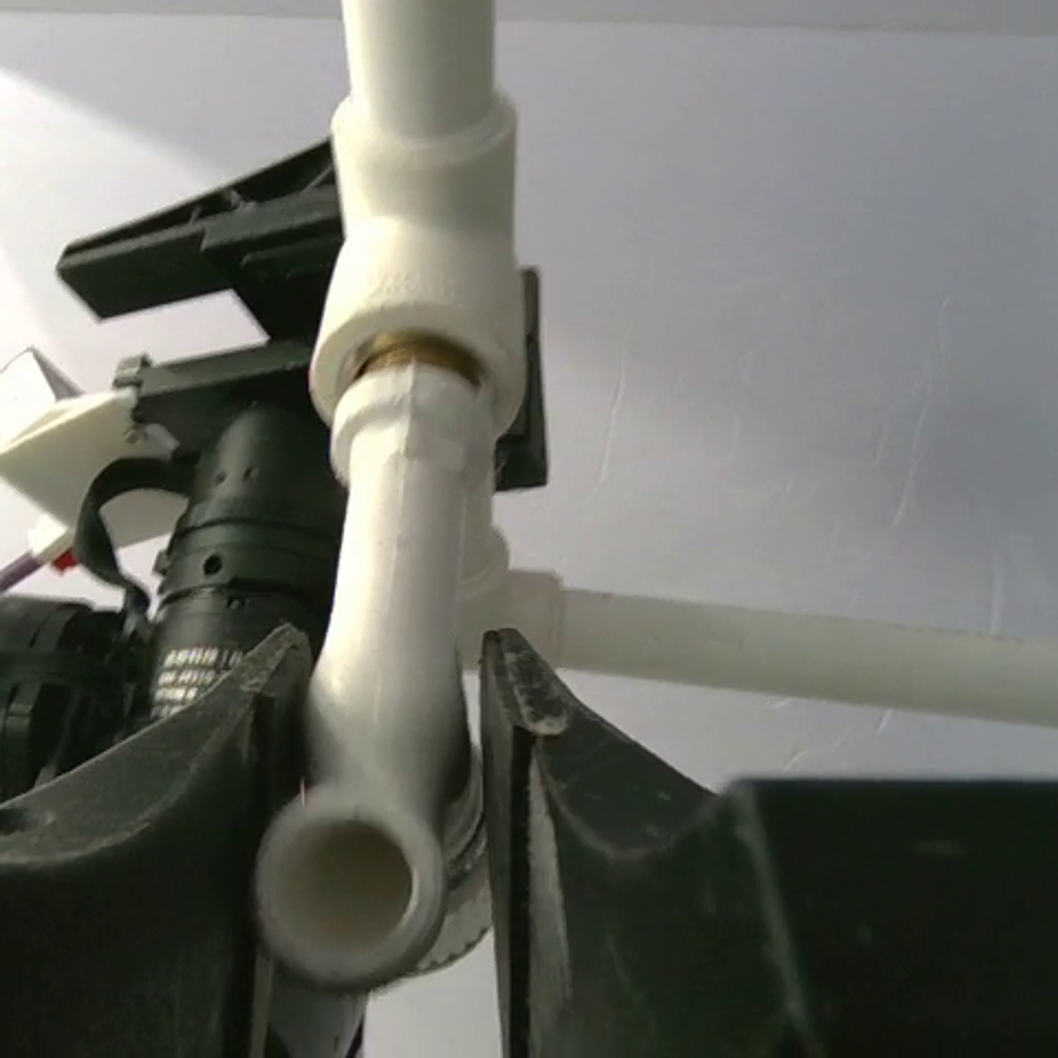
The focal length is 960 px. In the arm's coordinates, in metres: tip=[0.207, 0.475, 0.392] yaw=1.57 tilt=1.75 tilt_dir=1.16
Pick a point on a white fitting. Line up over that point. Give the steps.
White fitting: pixel (353, 854)
Spot straight below the gripper: right of the picture
Gap right in the picture ~ -0.047 m
Gap up in the picture ~ -0.005 m
Picture right, in the arm's axes = (cos(yaw), sin(yaw)) = (cos(1.57), sin(1.57)) = (0.001, 1.000)
Picture up, in the arm's axes = (-sin(yaw), cos(yaw)) = (-1.000, 0.001)
Move = gap right * picture right + gap up * picture up = -0.047 * (0.001, 1.000) + (-0.005) * (-1.000, 0.001) = (0.005, -0.047) m
Goal = tip + move = (0.207, 0.475) + (0.005, -0.047) = (0.212, 0.428) m
Length of the move = sqrt(0.005**2 + (-0.047)**2) = 0.047 m
Lined up before the move (within 0.02 m)? 0.047 >= 0.02, so no
